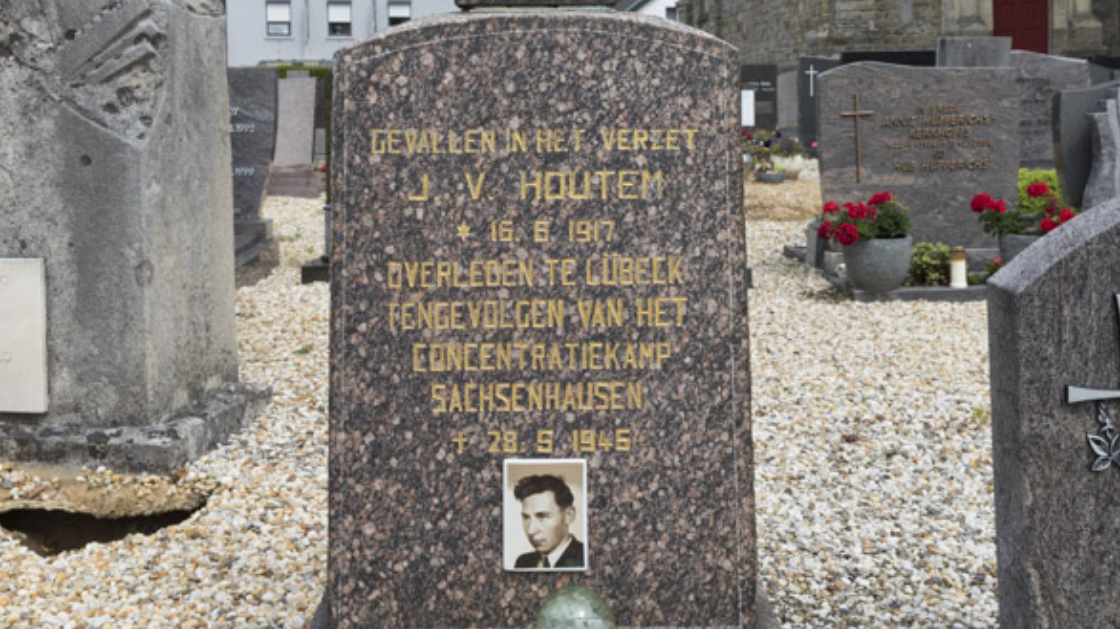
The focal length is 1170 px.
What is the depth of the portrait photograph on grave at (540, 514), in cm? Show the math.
Edge pixels: (543, 459), (543, 570)
Actual span ≈ 25.0 cm
Apparent span = 570 − 459 = 111 px
Distance = focal length × actual span ÷ apparent span = 1170 × 25.0 ÷ 111 = 263.5 cm
